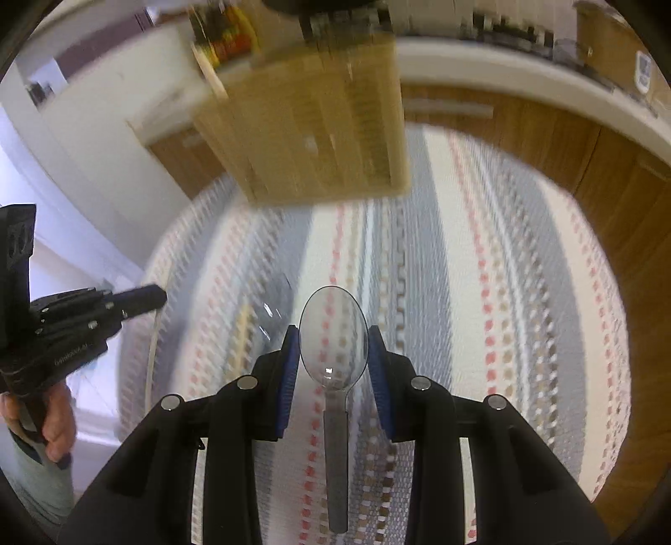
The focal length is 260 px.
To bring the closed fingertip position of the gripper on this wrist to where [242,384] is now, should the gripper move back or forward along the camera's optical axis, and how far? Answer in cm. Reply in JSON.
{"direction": "back", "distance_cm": 5.2}

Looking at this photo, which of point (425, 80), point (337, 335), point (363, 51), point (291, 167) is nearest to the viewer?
point (337, 335)

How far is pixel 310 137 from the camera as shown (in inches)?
7.46

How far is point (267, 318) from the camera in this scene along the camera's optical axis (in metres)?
0.215

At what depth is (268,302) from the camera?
22.3cm

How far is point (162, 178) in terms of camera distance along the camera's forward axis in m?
0.563

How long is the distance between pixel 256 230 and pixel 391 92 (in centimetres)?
19.5

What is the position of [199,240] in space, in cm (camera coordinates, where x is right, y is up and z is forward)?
(-17.1, 4.2, 29.4)

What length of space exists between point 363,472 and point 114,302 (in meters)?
0.207

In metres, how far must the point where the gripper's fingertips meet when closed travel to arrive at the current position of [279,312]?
0.097

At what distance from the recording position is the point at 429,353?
168 mm

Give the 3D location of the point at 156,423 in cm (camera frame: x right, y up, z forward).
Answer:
(-5.3, -4.5, 5.4)

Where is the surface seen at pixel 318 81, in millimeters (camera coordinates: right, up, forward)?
(-10, 131, 142)

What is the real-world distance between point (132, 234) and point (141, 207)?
75mm

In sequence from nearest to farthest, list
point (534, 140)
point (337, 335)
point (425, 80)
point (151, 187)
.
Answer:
point (337, 335), point (425, 80), point (534, 140), point (151, 187)

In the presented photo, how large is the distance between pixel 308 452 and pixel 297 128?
0.247 m

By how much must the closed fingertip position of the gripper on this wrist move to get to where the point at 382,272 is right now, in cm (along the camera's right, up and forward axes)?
(3.8, 3.7, 7.9)

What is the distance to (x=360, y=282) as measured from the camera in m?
0.209

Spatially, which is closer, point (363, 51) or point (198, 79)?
point (363, 51)

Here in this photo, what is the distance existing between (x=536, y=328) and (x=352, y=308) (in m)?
0.148

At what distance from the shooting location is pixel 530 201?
19.7 cm

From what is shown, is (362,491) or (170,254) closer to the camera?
(362,491)

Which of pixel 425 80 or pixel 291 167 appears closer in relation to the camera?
pixel 291 167

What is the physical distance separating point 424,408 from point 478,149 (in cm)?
29.3

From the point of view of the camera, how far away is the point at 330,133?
18.4 centimetres

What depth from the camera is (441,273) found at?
0.193 metres

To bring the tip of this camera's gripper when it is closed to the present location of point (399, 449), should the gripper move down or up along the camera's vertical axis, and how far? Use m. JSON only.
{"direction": "down", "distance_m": 0.082}
